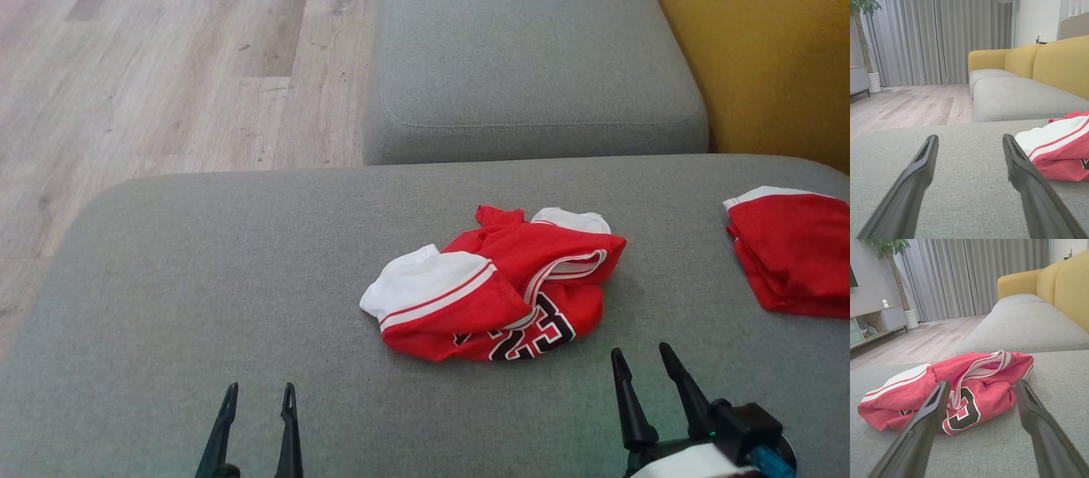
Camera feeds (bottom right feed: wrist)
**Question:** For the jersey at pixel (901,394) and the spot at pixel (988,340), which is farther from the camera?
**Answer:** It would be the spot at pixel (988,340).

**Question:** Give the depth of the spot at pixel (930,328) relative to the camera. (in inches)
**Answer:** It's roughly 124.0 in from the lens.

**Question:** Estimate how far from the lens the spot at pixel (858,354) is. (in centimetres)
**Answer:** The camera is 232.6 cm from the spot at pixel (858,354).

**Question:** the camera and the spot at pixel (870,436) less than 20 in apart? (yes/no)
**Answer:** yes

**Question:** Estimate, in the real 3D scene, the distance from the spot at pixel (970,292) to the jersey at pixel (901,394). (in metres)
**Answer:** It's about 3.733 m.

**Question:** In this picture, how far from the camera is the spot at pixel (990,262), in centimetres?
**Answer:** Roughly 335.8 cm.

